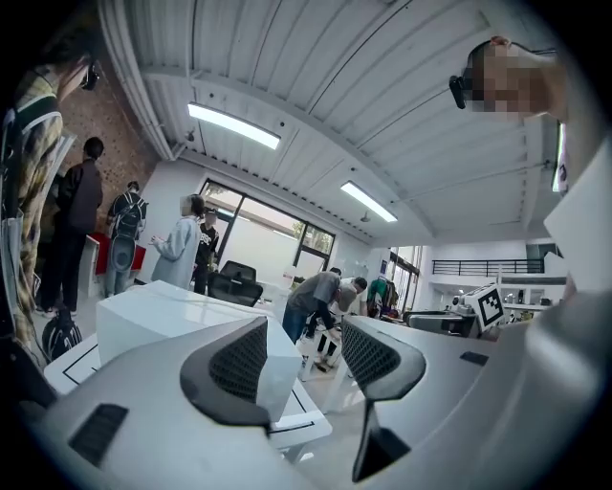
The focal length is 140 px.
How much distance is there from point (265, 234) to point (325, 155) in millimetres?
2225

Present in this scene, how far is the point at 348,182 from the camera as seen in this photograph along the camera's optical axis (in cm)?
183.4

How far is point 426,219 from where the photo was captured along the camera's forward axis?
2.455m

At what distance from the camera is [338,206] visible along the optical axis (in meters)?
3.256

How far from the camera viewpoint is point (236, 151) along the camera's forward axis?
2224 millimetres

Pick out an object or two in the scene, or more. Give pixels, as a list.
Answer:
- microwave (171, 320)

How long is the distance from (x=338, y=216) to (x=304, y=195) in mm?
1123

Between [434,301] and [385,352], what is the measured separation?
29.317 ft

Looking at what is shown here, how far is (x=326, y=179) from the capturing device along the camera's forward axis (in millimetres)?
2464

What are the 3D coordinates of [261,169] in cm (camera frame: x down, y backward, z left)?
(-154.8, -264.7, 91.5)

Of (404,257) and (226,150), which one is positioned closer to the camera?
(226,150)

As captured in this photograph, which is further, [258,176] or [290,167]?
[258,176]

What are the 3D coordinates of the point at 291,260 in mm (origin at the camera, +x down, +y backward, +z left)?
(372, -3643, 398)

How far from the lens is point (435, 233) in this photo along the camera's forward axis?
269.7 cm

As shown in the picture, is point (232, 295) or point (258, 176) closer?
point (232, 295)

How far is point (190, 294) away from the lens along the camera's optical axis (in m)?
0.424

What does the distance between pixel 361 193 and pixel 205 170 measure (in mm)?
3258

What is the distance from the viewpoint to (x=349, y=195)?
107.02 inches
